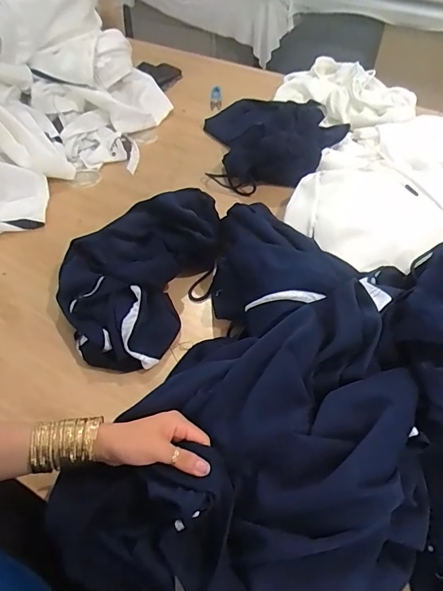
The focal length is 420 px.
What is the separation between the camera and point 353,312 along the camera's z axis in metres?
0.482

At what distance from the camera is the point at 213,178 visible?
2.900 feet

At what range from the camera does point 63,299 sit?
0.615 m

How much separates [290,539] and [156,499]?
0.443 ft

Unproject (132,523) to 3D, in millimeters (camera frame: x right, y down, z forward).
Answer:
(-92, 237, 435)

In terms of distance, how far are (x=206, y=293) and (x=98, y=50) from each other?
0.703m

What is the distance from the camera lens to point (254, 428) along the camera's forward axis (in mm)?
453

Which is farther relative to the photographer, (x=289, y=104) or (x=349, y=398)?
(x=289, y=104)

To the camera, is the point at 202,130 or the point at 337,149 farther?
the point at 202,130

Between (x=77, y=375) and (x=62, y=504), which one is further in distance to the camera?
(x=77, y=375)

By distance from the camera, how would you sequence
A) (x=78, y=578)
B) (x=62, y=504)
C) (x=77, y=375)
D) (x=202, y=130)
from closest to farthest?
(x=78, y=578)
(x=62, y=504)
(x=77, y=375)
(x=202, y=130)

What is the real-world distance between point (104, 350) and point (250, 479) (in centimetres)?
26.0

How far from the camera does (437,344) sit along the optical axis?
1.448 feet

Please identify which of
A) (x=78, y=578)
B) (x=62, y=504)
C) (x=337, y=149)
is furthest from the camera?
(x=337, y=149)

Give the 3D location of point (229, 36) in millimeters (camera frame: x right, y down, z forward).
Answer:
(39, -1206, 1946)

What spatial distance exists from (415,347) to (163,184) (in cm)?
62.7

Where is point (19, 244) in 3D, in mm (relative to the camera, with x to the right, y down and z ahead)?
(-364, -91, 752)

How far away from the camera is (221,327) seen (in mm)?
622

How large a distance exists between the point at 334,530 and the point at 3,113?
915mm

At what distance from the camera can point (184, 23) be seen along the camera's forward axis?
2.088 metres

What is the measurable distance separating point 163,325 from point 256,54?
1.679m

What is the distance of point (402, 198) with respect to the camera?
642 millimetres

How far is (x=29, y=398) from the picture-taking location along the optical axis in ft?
1.823
